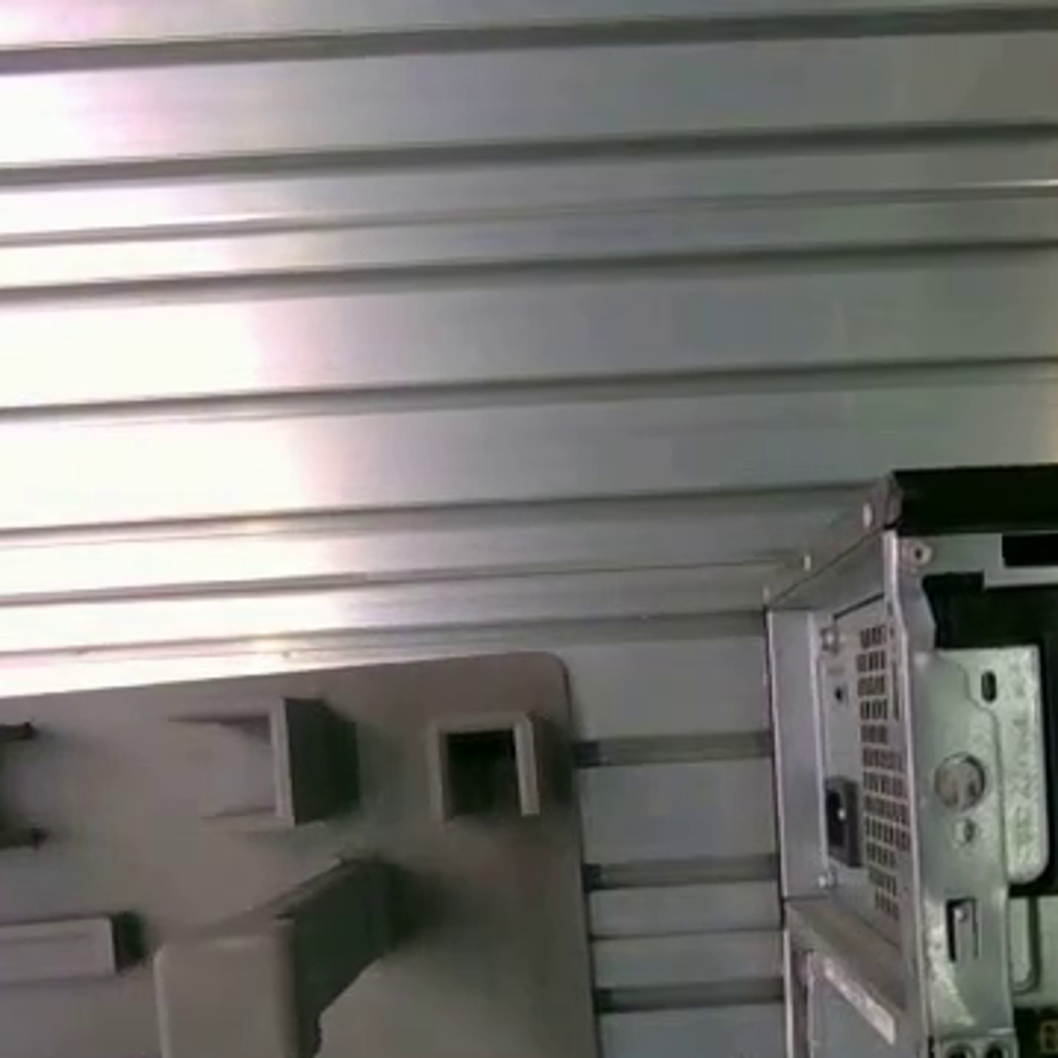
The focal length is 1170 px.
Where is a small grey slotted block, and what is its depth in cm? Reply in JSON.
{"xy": [249, 985], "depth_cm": 23.0}
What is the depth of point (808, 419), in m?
0.38
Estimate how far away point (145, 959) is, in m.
0.37
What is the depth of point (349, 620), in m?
0.38
